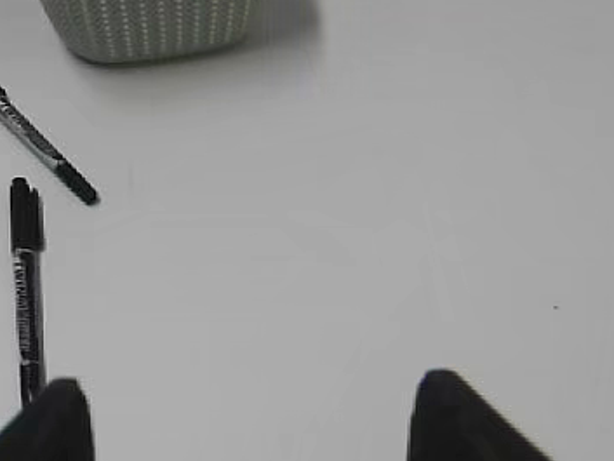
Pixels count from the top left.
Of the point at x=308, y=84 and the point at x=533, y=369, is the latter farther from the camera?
No.
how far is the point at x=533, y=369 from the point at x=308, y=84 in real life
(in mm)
217
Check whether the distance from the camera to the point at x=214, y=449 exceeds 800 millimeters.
No.
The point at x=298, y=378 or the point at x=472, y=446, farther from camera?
point at x=298, y=378
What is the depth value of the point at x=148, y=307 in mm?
407
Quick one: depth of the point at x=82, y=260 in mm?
422
